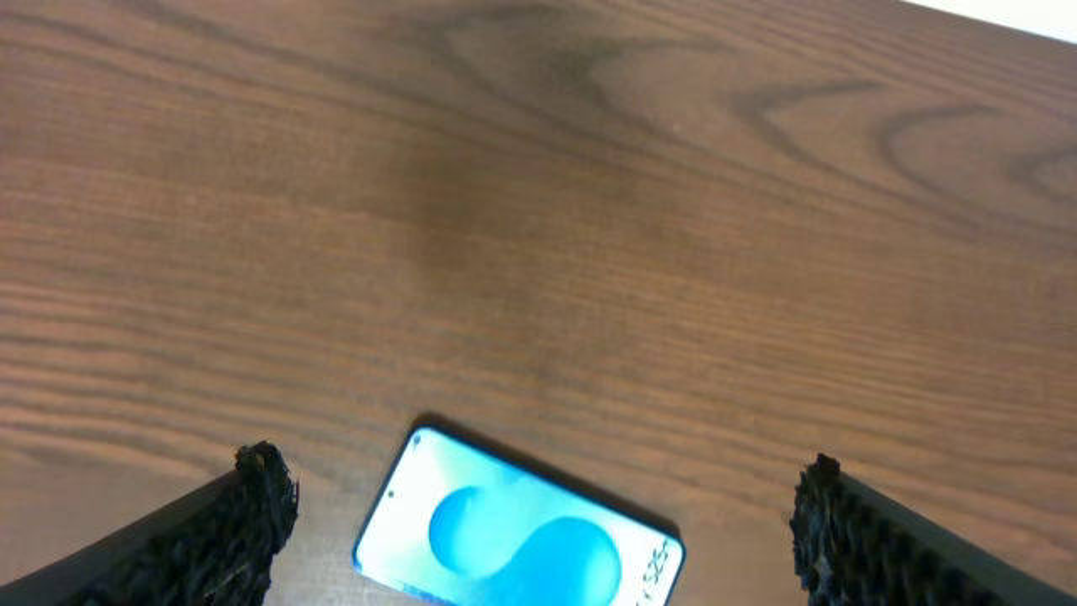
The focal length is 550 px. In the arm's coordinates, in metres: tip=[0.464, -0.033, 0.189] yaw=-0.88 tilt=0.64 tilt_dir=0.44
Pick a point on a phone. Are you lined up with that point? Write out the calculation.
Phone: pixel (492, 531)
Going straight down, the gripper lands at: (471, 428)
Error right in the image ≈ 0.011 m
Error up in the image ≈ -0.051 m
Image right, in the arm's axes = (cos(yaw), sin(yaw)) = (cos(-0.88), sin(-0.88)) = (0.637, -0.771)
Image up, in the arm's axes = (-sin(yaw), cos(yaw)) = (0.771, 0.637)
Move = error right × image right + error up × image up = 0.011 × (0.637, -0.771) + (-0.051) × (0.771, 0.637) = (-0.032, -0.041) m
Target = tip + move = (0.464, -0.033) + (-0.032, -0.041) = (0.432, -0.074) m
Length of the move = √((-0.032)² + (-0.041)²) = 0.052 m
Lined up (within 0.02 m)? 0.052 ≥ 0.02, so no
